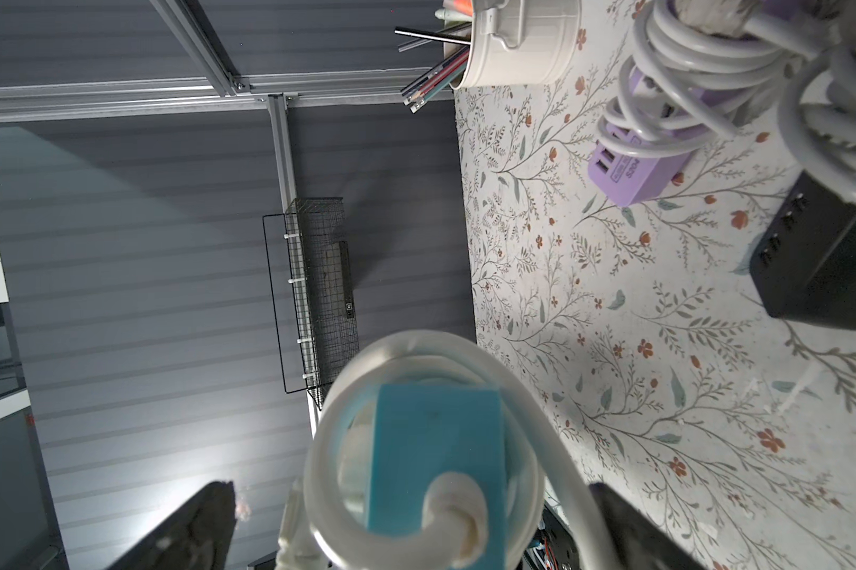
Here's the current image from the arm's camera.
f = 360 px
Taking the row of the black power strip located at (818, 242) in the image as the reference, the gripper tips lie below it.
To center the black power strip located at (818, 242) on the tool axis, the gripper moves 181 mm to the right and 38 mm up.
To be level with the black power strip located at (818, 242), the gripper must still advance 91 mm.
